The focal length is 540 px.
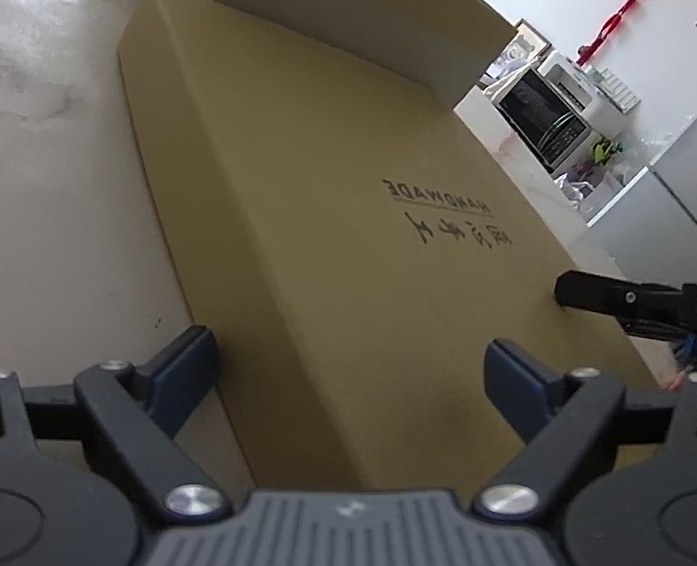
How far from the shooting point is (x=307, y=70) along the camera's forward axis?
0.738 feet

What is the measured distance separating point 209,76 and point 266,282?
3.28 inches

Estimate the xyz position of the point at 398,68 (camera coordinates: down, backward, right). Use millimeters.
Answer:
(-139, -331, 32)

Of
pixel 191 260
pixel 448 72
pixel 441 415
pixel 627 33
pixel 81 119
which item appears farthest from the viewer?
pixel 627 33

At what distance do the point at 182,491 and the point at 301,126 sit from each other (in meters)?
0.145

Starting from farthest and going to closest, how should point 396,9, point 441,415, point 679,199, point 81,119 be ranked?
point 679,199, point 396,9, point 81,119, point 441,415

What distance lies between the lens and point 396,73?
33.2 cm

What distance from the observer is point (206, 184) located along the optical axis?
0.148 m

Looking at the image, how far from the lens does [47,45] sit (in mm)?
203

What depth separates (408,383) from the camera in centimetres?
13.2

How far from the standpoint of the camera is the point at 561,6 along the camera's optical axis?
241.8 cm

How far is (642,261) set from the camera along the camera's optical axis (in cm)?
159.8

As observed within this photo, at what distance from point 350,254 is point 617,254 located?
1.775 m

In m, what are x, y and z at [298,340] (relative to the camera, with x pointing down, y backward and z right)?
(0.013, -0.121, -0.011)

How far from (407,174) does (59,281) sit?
13.9 cm

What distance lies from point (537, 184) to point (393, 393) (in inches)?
20.10

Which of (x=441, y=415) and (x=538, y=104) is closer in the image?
(x=441, y=415)

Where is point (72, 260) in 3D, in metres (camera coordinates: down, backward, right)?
(-0.005, -0.151, -0.084)

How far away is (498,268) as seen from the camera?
0.687 ft

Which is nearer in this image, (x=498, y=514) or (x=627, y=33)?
(x=498, y=514)

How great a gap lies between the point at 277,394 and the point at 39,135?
133 millimetres

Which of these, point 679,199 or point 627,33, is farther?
point 627,33

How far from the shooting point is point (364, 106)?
240 mm
